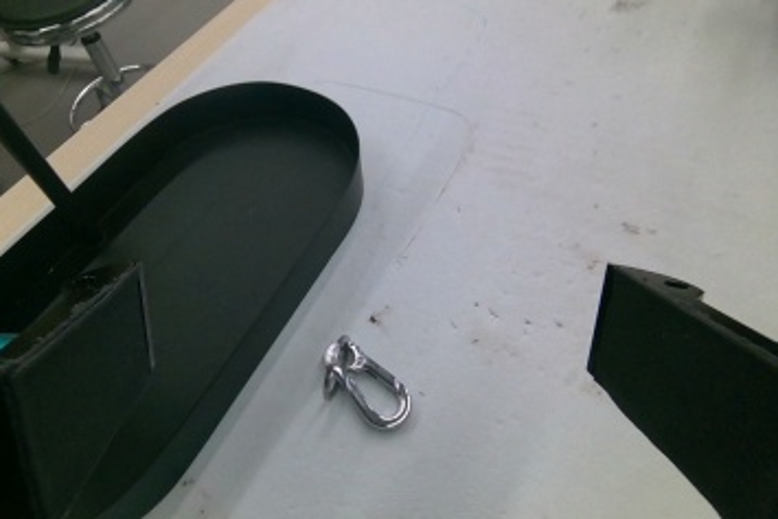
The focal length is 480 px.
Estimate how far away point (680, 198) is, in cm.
25.9
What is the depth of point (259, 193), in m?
0.304
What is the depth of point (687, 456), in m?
0.074
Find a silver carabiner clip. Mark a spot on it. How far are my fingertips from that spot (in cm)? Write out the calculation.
Where the fingertips would meet: pixel (362, 287), depth ≈ 11.4 cm
Silver carabiner clip: pixel (347, 362), depth ≈ 22.9 cm
Ahead = object depth - fingertip depth = 22.9 - 11.4 = 11.5 cm
Right of the fingertips ≈ 0.2 cm
Down from the fingertips ≈ 4.4 cm
Distance = sqrt(ahead^2 + right^2 + down^2) = sqrt(11.5^2 + 0.2^2 + 4.4^2) = 12.3 cm
